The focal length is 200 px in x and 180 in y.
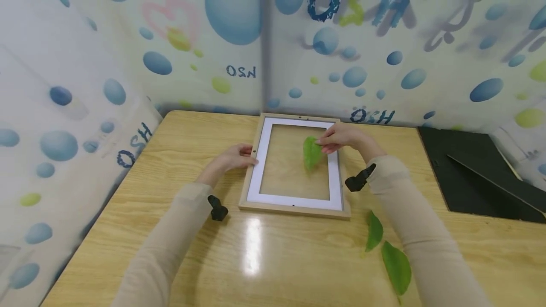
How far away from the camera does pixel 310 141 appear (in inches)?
19.50

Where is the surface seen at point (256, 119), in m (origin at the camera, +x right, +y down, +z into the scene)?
(-0.067, -0.116, 0.640)

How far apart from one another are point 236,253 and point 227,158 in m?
0.209

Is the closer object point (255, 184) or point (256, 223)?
point (256, 223)

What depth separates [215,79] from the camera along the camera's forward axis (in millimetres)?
564

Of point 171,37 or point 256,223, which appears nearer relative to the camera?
point 256,223

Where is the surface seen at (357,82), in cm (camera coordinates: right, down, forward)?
(21.3, -20.9, 53.7)

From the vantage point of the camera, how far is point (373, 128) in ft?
2.092

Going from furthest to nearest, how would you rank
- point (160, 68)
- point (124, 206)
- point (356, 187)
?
1. point (160, 68)
2. point (124, 206)
3. point (356, 187)

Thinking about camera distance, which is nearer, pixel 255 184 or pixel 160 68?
pixel 255 184

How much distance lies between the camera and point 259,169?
498mm

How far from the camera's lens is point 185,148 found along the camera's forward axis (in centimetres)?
54.9

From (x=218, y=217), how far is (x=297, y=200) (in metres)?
0.170

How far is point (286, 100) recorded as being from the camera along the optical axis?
2.005ft

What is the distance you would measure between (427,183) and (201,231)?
0.545m

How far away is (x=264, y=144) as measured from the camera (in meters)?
0.543

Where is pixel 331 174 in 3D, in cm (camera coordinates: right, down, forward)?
(13.2, 5.9, 49.1)

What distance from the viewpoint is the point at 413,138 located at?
601 mm

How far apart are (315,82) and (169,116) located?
45.2 centimetres

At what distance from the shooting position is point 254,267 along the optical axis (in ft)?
1.239

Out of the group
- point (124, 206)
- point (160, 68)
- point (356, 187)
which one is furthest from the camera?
point (160, 68)

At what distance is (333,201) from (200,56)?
0.504 metres

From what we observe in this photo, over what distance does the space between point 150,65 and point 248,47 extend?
275 mm
